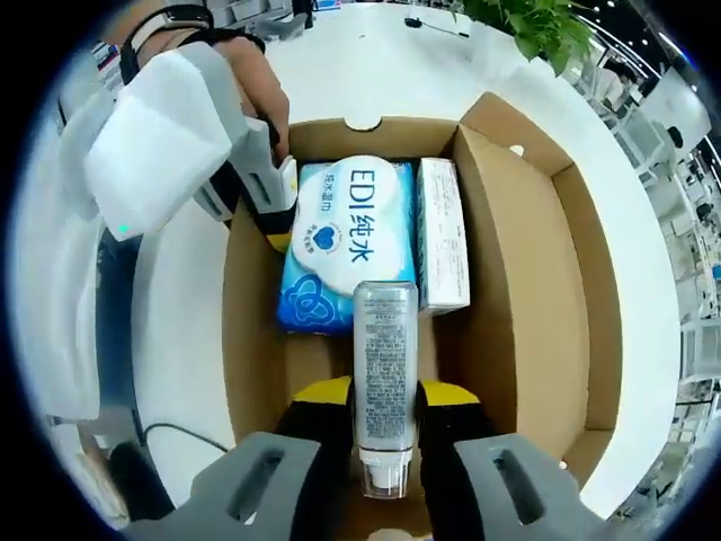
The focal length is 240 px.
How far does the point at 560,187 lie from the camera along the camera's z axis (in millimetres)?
196

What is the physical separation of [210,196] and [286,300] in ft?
0.298

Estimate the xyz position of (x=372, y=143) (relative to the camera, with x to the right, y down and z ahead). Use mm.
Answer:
(-2, -103, 170)

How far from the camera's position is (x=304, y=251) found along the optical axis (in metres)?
0.148

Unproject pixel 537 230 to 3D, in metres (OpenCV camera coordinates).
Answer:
(0.126, -0.033, 0.151)

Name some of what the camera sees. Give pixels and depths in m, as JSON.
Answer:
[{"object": "white carton", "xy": [442, 231], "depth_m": 0.153}]

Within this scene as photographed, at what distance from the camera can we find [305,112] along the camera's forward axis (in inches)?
10.81

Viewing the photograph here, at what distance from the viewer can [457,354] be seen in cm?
17.4

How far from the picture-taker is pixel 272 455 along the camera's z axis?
0.051m

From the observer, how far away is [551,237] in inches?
6.31

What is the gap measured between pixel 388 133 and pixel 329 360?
19.0 cm

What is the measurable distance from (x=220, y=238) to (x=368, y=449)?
239 millimetres

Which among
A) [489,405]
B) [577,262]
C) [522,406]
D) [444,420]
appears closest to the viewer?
[444,420]

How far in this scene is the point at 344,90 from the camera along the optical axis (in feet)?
0.966

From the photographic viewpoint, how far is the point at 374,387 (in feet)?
0.307

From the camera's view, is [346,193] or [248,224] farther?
[346,193]

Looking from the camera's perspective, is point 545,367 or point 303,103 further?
point 303,103

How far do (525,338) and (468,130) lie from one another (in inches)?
6.21
